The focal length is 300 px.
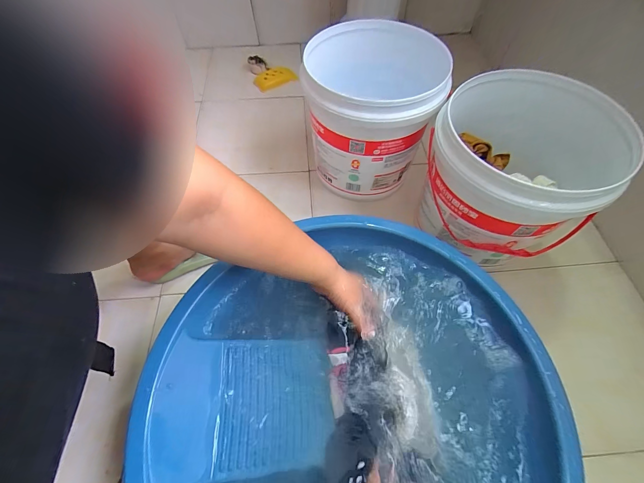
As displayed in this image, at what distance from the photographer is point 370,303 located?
1.437 ft

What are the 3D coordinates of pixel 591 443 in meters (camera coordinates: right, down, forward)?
(0.411, 0.308, 0.452)

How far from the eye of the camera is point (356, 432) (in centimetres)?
36.1

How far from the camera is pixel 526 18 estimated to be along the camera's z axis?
1047 millimetres

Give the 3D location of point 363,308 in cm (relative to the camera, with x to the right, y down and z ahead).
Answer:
(6.1, 9.7, 43.1)

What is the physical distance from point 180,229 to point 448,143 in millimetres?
363

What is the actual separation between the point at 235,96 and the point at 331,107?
60.3cm

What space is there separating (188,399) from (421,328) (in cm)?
31.5

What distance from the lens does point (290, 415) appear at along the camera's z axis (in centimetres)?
37.3

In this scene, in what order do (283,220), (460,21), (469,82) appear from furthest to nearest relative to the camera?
(460,21), (469,82), (283,220)

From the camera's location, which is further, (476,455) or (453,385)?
(453,385)

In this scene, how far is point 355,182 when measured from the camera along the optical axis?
24.60 inches

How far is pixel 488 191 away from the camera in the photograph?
0.402 meters

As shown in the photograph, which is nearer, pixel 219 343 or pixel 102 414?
pixel 219 343

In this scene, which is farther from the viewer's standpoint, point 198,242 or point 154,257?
point 154,257

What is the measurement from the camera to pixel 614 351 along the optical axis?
517 mm

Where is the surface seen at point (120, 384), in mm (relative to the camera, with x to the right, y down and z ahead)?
(-347, 246, 511)

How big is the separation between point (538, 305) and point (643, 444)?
0.758 feet

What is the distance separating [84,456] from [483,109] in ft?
2.795

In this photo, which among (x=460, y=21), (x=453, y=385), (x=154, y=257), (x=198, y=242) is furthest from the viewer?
(x=460, y=21)

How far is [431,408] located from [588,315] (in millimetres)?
404

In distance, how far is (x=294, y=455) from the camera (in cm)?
35.2

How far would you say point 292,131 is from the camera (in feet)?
2.704
